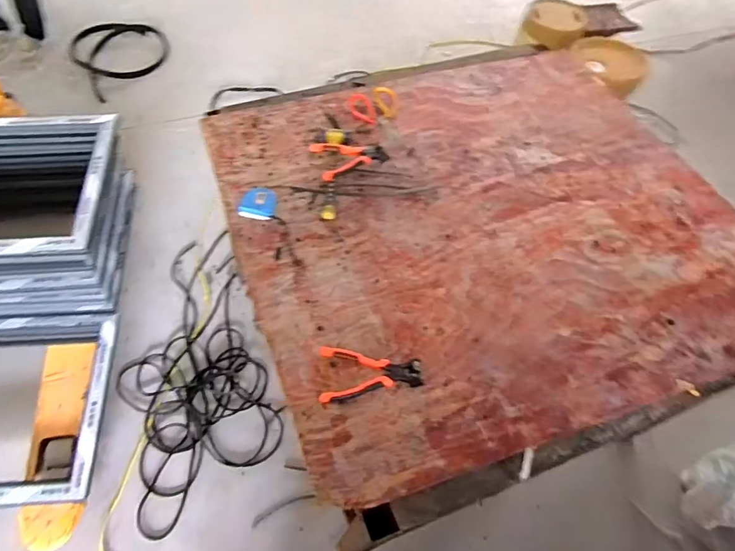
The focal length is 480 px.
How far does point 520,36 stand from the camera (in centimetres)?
239.2

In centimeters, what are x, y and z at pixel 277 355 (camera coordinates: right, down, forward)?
(-15.9, 13.8, 82.1)

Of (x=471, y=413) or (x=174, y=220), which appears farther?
(x=174, y=220)

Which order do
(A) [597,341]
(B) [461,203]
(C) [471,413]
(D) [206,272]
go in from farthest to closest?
1. (D) [206,272]
2. (B) [461,203]
3. (A) [597,341]
4. (C) [471,413]

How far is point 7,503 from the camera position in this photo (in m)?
1.083

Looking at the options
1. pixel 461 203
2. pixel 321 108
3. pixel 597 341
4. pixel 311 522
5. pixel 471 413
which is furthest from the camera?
pixel 311 522

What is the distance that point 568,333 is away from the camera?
894mm

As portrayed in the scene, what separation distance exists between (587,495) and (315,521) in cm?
83.0

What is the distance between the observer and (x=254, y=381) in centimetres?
152.6

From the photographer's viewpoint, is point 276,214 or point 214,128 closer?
point 276,214

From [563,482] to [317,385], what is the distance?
3.618 feet

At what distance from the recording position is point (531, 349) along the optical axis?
87.4 centimetres

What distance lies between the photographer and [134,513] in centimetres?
125.3

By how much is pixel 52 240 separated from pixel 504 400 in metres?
1.190

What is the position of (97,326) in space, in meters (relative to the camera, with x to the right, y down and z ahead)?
(-0.841, 0.159, 1.420)

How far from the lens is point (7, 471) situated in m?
1.369

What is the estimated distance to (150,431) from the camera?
1388mm

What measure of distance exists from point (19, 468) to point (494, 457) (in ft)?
4.786

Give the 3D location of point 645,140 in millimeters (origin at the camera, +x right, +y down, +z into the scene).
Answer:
(631, -309, 1183)

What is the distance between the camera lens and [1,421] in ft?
4.589

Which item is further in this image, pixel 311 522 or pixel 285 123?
pixel 311 522

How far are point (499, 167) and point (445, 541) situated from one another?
97.4 cm

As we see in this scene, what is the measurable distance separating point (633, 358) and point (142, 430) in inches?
50.36
